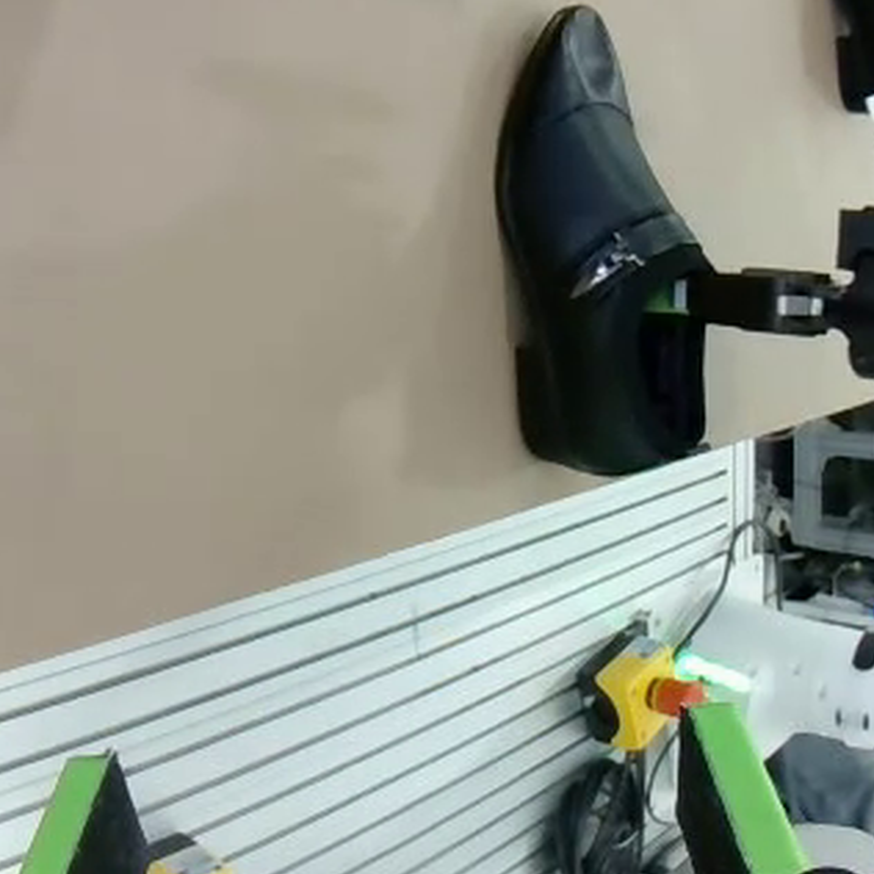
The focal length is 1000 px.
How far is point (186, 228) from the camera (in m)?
0.418
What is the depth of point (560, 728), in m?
0.886
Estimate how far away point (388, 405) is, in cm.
51.0
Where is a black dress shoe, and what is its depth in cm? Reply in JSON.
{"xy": [612, 399], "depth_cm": 52.4}
